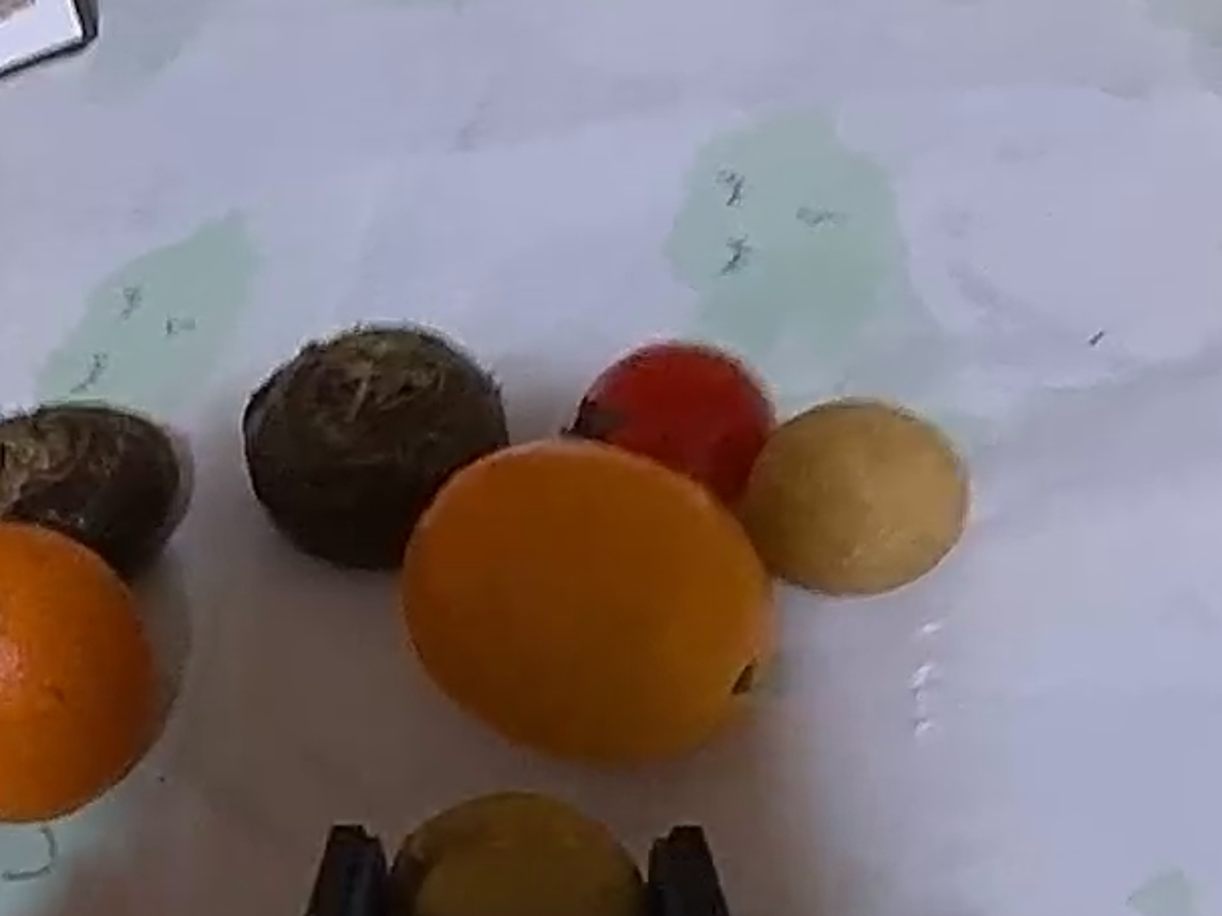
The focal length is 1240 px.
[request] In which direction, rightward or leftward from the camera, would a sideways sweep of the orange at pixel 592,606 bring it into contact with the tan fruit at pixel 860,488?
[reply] Rightward
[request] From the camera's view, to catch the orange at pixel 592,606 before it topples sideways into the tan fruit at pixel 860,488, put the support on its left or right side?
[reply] Right
